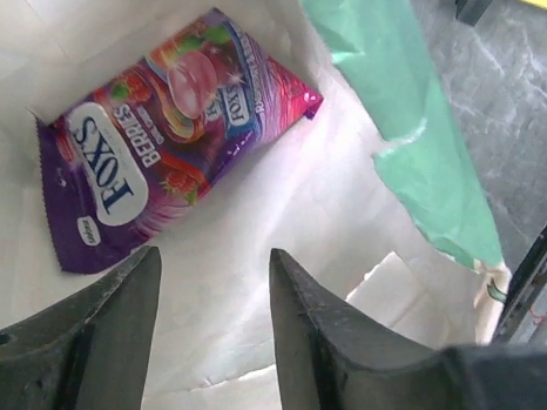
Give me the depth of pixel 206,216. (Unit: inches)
~12.1 in
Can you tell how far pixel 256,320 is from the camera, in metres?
~0.315 m
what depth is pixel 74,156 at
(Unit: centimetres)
~27.9 cm
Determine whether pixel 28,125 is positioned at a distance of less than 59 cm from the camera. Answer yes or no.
yes
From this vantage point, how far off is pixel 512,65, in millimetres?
~324 mm
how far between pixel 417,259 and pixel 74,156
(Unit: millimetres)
~235 mm
